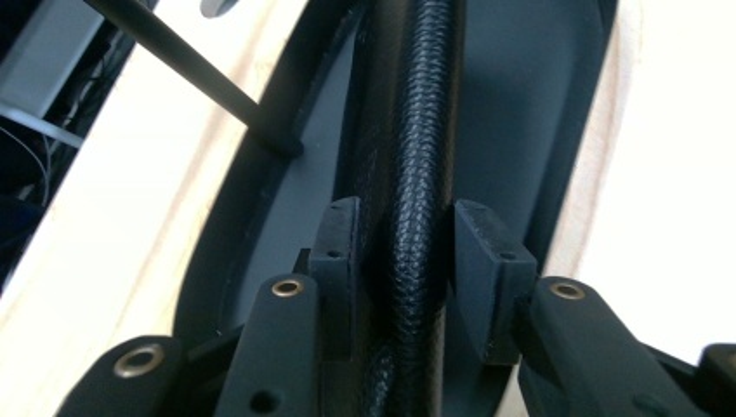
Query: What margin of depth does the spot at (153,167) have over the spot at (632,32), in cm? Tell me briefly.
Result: Estimated 10.3 centimetres.
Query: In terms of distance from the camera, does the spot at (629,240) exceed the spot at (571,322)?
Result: yes
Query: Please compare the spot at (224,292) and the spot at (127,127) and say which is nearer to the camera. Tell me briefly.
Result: Should be the spot at (224,292).
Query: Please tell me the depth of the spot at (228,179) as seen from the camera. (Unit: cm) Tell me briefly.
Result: I'd estimate 19.4 centimetres.
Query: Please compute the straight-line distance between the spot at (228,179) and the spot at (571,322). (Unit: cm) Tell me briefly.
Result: Roughly 17.3 centimetres in a straight line.
